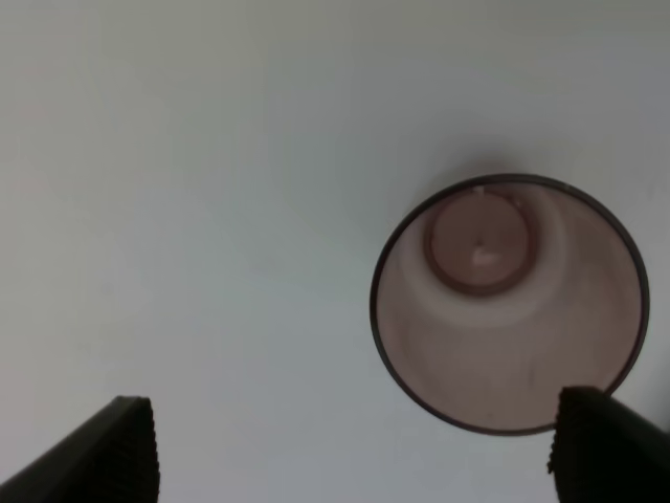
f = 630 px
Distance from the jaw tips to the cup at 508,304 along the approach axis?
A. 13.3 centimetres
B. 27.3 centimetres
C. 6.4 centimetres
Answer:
A
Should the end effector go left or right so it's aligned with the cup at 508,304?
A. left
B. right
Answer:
B
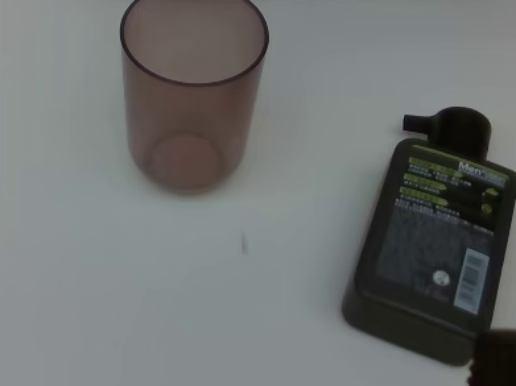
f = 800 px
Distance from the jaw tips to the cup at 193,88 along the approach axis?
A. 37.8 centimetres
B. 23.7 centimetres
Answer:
B
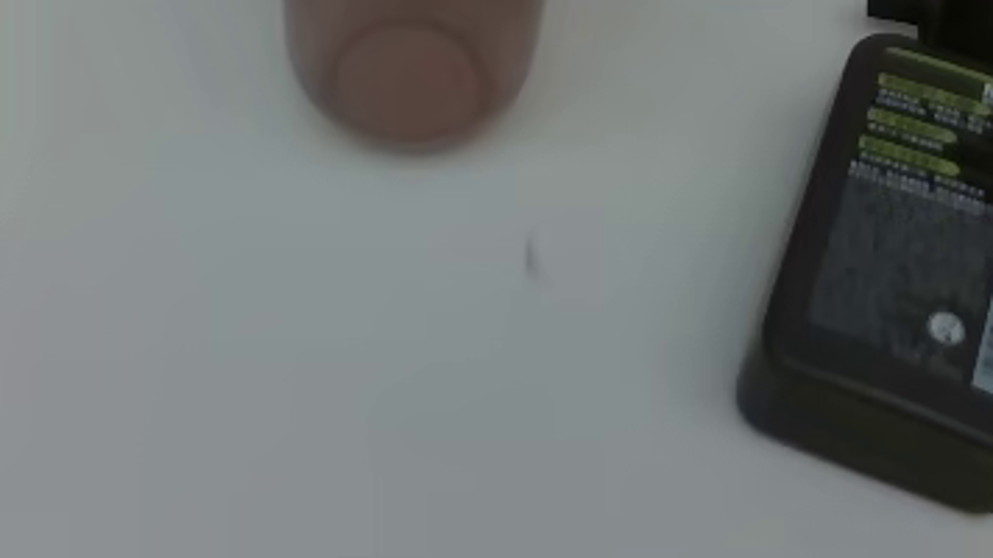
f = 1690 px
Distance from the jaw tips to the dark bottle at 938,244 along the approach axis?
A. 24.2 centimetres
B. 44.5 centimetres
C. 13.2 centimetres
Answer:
A
